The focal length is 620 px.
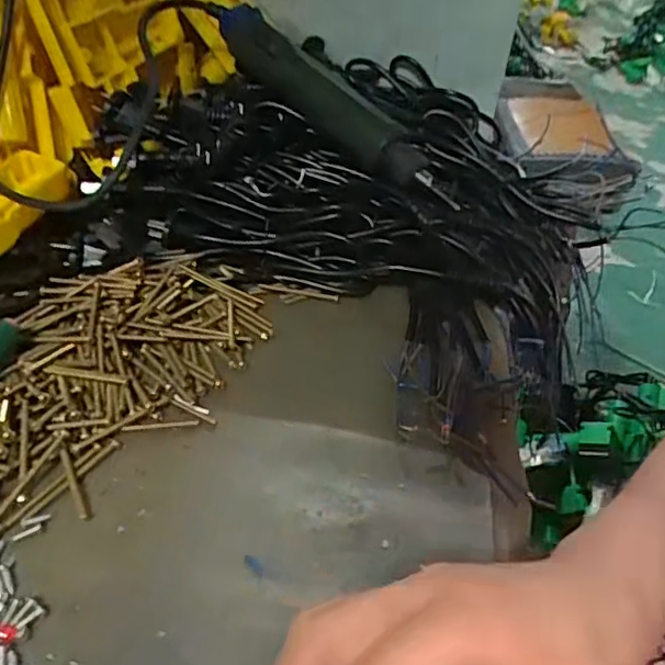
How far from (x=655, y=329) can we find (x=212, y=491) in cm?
164.9

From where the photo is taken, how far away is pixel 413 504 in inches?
12.47

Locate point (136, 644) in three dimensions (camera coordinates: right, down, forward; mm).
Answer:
(-81, 129, 256)

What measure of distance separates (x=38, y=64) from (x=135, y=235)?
0.155 meters

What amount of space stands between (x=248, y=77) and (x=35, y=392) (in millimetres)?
327

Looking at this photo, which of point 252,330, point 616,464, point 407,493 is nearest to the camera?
point 407,493

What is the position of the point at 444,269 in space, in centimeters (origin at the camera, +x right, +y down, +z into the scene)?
(7.9, -4.5, 43.8)

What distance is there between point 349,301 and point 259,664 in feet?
0.824

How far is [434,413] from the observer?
0.357m

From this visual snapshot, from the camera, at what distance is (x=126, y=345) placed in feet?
1.230

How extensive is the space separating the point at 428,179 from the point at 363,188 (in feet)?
0.161

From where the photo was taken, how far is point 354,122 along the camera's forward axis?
1.537 feet

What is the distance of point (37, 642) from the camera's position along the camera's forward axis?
253mm

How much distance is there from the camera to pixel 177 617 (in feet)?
0.872

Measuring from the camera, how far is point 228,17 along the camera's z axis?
1.662ft

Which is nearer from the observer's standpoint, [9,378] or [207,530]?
[207,530]

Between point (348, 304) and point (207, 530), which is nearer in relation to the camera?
point (207, 530)

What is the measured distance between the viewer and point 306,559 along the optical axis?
290 mm

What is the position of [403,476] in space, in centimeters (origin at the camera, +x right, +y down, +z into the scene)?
(3.7, 7.6, 32.9)

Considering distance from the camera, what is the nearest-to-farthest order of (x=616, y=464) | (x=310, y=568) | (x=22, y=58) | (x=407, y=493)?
(x=310, y=568) < (x=407, y=493) < (x=22, y=58) < (x=616, y=464)

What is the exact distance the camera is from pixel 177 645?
0.257 m

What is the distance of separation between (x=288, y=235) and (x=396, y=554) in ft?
0.799

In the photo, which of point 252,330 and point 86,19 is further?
point 86,19
